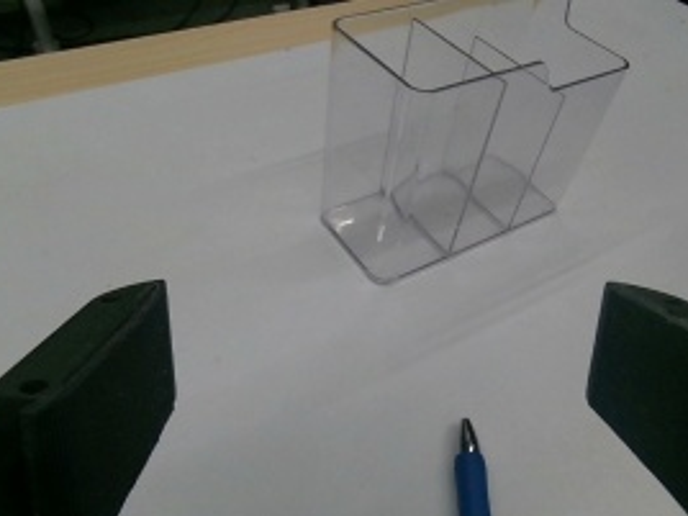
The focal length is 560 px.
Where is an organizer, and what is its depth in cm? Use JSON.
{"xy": [473, 86], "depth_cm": 20.0}
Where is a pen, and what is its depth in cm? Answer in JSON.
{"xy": [473, 499], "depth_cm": 19.5}
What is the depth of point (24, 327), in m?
0.236
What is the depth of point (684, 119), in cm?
39.4
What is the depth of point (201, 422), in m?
0.215
